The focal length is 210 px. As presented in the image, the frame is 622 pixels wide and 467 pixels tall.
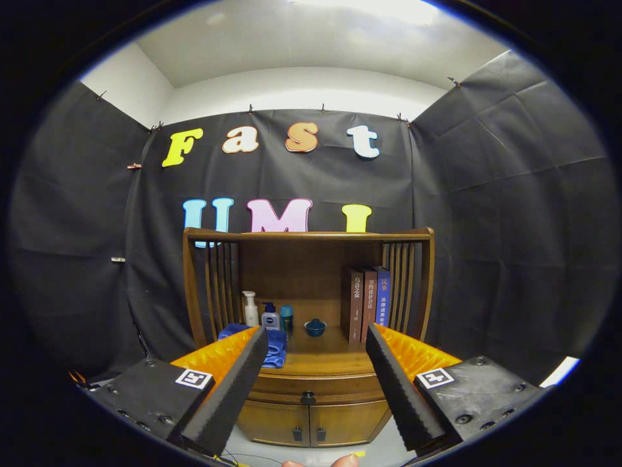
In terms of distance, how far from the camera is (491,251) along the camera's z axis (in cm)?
64.9

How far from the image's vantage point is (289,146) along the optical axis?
126.1 cm

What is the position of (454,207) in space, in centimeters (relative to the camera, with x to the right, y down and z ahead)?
(74.4, -16.2, 91.9)

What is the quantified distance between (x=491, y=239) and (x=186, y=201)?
5.248 ft

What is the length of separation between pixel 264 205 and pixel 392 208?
742 mm

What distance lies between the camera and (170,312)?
1027 mm

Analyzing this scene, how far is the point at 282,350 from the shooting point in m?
0.49

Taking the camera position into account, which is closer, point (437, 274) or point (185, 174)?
point (437, 274)

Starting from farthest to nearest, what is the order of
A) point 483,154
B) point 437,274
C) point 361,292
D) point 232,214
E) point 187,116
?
point 187,116 > point 232,214 > point 437,274 > point 483,154 > point 361,292

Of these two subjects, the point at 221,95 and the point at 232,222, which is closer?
the point at 232,222

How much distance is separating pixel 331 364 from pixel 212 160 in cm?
136.9

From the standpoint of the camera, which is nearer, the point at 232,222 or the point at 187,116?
the point at 232,222

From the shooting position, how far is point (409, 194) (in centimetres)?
122.0

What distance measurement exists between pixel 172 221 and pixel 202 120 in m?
0.93

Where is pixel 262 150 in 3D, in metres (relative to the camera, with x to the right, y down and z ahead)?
(-0.311, -0.601, 1.229)

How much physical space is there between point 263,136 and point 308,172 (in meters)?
0.45

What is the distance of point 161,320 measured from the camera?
996mm

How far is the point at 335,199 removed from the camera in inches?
46.55

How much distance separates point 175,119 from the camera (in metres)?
1.29

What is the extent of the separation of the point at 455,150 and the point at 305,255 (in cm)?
103.9

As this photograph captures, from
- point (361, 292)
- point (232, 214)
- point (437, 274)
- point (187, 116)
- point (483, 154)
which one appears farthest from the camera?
point (187, 116)

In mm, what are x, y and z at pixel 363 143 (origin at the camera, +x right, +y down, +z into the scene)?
(349, -707, 1301)

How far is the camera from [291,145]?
1.26 meters
